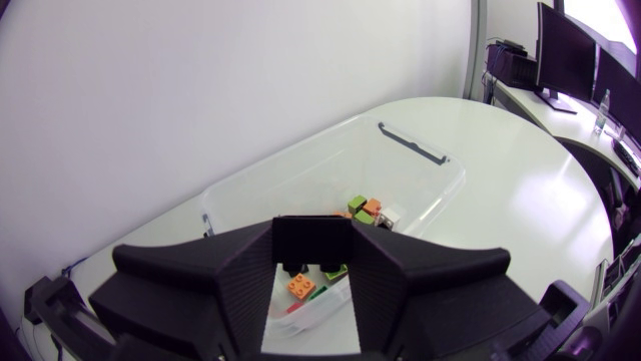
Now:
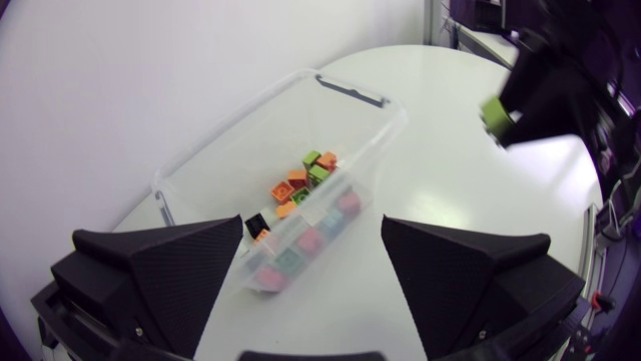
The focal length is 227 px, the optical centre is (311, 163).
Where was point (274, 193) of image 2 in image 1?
hidden
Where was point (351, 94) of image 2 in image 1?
[410, 147]
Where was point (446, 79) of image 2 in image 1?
[483, 136]
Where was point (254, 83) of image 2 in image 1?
[302, 116]
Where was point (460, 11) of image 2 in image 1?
[497, 66]
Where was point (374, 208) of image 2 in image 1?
hidden
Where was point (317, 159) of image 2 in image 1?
[364, 205]
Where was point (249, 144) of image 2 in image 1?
[303, 181]
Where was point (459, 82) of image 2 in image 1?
[495, 140]
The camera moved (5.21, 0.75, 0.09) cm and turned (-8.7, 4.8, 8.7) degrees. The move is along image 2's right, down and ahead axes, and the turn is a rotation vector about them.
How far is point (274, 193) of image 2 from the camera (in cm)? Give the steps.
Same point in image 1: hidden, so can't triangulate
Depth by eye: about 38.6 cm
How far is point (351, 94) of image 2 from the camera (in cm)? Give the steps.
Same point in image 1: (410, 147)
Lens distortion: too large to triangulate
Depth by eye: about 29.7 cm
